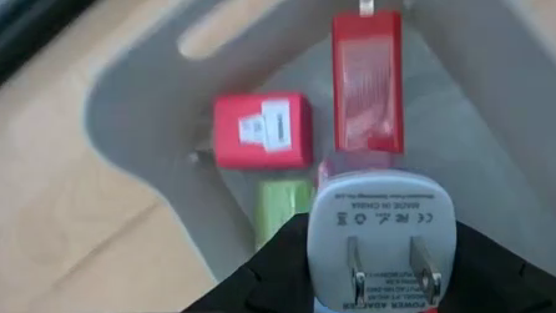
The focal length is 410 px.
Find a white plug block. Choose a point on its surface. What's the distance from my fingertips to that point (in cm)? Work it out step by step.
Where the fingertips would meet: at (368, 227), depth: about 11.0 cm
White plug block: at (382, 220), depth: about 7.9 cm
Forward = object depth - fingertip depth = 7.9 - 11.0 = -3.1 cm
Right of the fingertips: about 0.0 cm
Down from the fingertips: about -0.7 cm
Distance = sqrt(forward^2 + right^2 + down^2) = sqrt((-3.1)^2 + 0.0^2 + (-0.7)^2) = 3.2 cm
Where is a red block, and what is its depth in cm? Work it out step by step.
Location: (262, 121)
Edge pixels: (215, 133), (310, 129)
Size in the image = sqrt((310 - 215)^2 + (133 - 129)^2) = 95 px
Physical size: about 4.0 cm
Depth = focal length * physical size / size in the image = 410 * 4.0 / 95 = 17.3 cm
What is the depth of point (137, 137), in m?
0.15
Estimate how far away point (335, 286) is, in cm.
8.1
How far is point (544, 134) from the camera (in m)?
0.15
